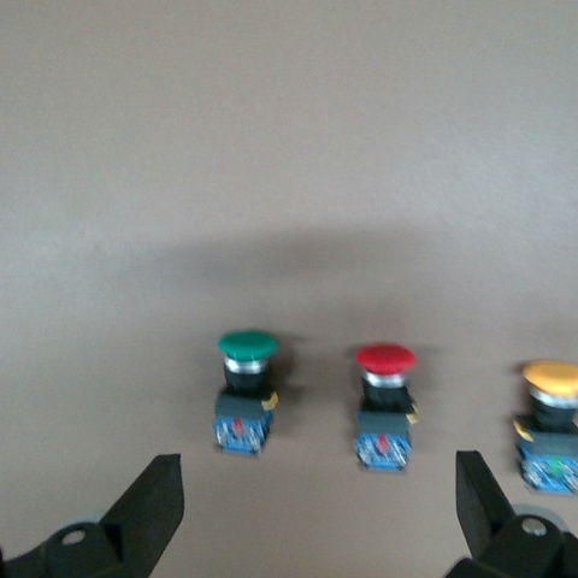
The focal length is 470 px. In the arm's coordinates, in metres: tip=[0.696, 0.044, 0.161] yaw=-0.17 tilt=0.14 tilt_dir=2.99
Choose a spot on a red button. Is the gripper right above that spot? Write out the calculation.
Red button: pixel (385, 360)
Spot straight below the gripper: (360, 358)
Error right in the picture ~ 0.016 m
Error up in the picture ~ -0.001 m
Picture right, in the arm's axes = (cos(yaw), sin(yaw)) = (cos(-0.17), sin(-0.17)) = (0.986, -0.169)
Picture up, in the arm's axes = (-sin(yaw), cos(yaw)) = (0.169, 0.986)
Move = error right * picture right + error up * picture up = 0.016 * (0.986, -0.169) + (-0.001) * (0.169, 0.986) = (0.016, -0.004) m
Goal = tip + move = (0.696, 0.044) + (0.016, -0.004) = (0.712, 0.040) m
Length of the move = sqrt(0.016**2 + (-0.004)**2) = 0.016 m
Lined up (within 0.02 m)? 0.016 < 0.02, so yes
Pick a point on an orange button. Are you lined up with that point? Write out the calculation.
Orange button: pixel (556, 379)
Spot straight below the gripper: (360, 358)
Error right in the picture ~ 0.123 m
Error up in the picture ~ -0.012 m
Picture right, in the arm's axes = (cos(yaw), sin(yaw)) = (cos(-0.17), sin(-0.17)) = (0.986, -0.169)
Picture up, in the arm's axes = (-sin(yaw), cos(yaw)) = (0.169, 0.986)
Move = error right * picture right + error up * picture up = 0.123 * (0.986, -0.169) + (-0.012) * (0.169, 0.986) = (0.119, -0.033) m
Goal = tip + move = (0.696, 0.044) + (0.119, -0.033) = (0.815, 0.011) m
Length of the move = sqrt(0.119**2 + (-0.033)**2) = 0.123 m
Lined up (within 0.02 m)? 0.123 >= 0.02, so no
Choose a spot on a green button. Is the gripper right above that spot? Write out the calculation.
Green button: pixel (248, 346)
Spot straight below the gripper: (360, 358)
Error right in the picture ~ -0.073 m
Error up in the picture ~ 0.007 m
Picture right, in the arm's axes = (cos(yaw), sin(yaw)) = (cos(-0.17), sin(-0.17)) = (0.986, -0.169)
Picture up, in the arm's axes = (-sin(yaw), cos(yaw)) = (0.169, 0.986)
Move = error right * picture right + error up * picture up = -0.073 * (0.986, -0.169) + 0.007 * (0.169, 0.986) = (-0.071, 0.019) m
Goal = tip + move = (0.696, 0.044) + (-0.071, 0.019) = (0.625, 0.063) m
Length of the move = sqrt((-0.071)**2 + 0.019**2) = 0.073 m
Lined up (within 0.02 m)? 0.073 >= 0.02, so no
